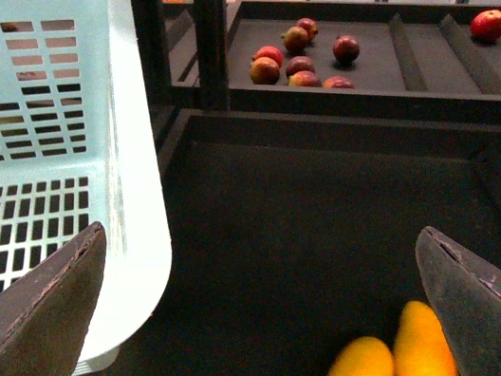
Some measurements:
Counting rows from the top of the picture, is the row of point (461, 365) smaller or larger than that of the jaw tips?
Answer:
larger
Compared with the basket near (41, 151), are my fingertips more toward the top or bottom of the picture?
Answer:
bottom
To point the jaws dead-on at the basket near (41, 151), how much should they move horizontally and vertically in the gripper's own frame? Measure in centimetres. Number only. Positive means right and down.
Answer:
(-20.0, 11.9)
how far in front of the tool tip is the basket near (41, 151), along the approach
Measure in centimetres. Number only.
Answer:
25.4
